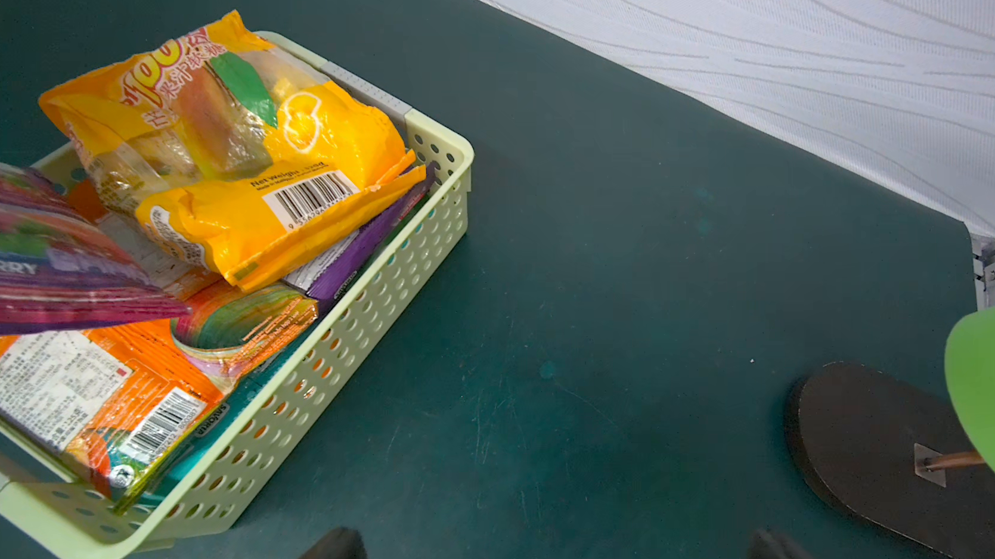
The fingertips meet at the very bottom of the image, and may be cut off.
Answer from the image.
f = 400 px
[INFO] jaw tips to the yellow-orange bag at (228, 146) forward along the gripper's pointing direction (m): 0.191
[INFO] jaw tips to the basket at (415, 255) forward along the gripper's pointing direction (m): 0.229
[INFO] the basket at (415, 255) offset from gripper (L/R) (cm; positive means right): -10.3
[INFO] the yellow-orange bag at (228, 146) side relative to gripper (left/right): left
